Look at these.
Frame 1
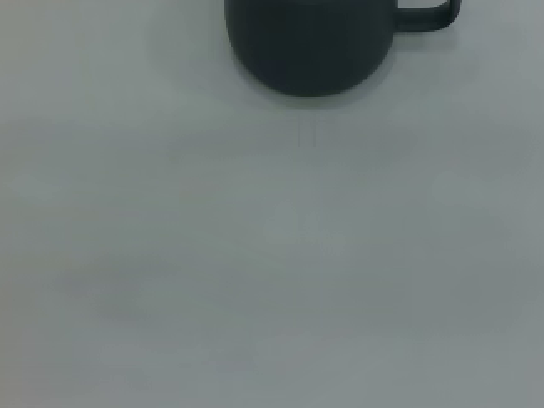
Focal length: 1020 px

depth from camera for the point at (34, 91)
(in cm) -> 56.1
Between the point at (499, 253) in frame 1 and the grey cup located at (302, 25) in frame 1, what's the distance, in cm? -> 15.2
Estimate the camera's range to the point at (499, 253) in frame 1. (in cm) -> 51.5
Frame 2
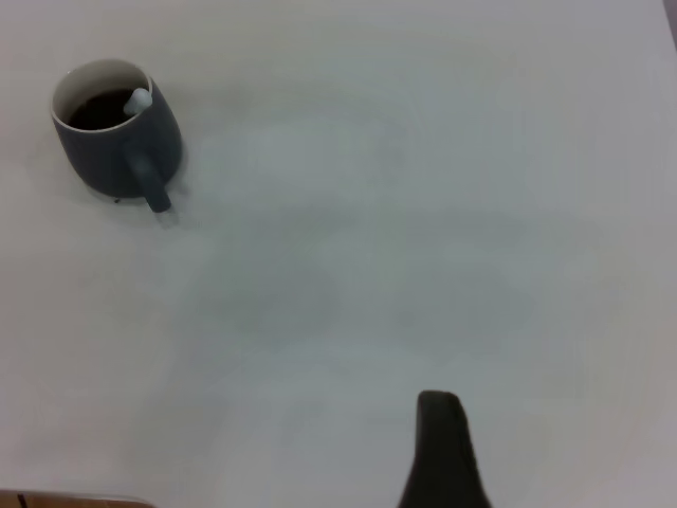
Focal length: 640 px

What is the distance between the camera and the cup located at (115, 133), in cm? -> 49.6
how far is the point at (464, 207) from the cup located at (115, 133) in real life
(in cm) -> 29.1
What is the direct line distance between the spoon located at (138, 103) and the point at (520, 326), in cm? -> 34.6
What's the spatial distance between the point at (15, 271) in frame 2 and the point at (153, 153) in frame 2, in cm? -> 14.6
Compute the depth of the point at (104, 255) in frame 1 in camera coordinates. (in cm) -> 51.3
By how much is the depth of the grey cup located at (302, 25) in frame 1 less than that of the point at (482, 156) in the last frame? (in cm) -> 7.6
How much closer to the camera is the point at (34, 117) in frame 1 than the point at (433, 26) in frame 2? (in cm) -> 11.3
